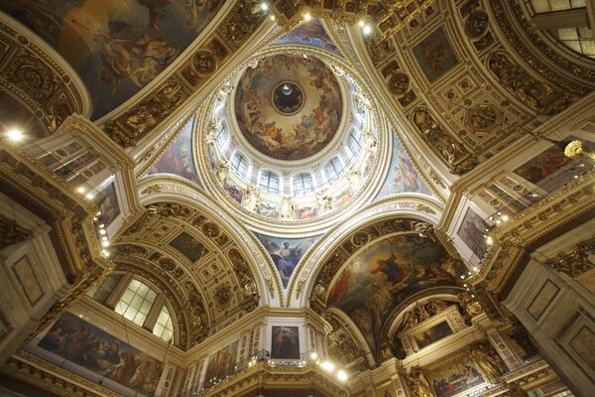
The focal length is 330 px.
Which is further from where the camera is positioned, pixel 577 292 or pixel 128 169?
pixel 128 169

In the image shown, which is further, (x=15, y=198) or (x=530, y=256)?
(x=530, y=256)

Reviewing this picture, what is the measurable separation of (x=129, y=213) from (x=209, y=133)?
772 cm

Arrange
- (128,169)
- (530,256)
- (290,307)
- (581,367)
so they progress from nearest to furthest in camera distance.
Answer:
(581,367), (530,256), (128,169), (290,307)

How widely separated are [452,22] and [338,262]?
10.7m

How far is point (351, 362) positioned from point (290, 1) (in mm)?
15691

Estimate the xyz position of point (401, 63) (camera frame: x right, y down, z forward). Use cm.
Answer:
(364, -476, 1170)

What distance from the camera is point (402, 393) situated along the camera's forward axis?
14.3 m

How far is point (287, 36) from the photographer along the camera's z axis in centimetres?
1505

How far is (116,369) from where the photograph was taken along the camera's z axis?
1223 centimetres

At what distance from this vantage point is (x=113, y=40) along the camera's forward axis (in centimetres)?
929

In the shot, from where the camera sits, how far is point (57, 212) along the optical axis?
704cm

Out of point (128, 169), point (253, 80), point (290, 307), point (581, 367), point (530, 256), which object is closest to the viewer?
point (581, 367)

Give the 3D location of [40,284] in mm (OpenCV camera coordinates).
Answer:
(-5201, 1734, 6723)

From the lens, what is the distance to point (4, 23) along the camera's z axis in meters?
8.29

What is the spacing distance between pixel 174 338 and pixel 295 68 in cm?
1667

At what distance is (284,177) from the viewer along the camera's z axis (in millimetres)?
21234

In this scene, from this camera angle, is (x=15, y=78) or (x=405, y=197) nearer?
(x=15, y=78)

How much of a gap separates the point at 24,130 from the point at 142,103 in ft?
10.1

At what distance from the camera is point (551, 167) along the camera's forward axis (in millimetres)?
9297

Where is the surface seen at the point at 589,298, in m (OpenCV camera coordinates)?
(5.69, 1.94, 6.48)

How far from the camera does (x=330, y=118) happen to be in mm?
21406

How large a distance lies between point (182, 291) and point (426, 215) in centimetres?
1161
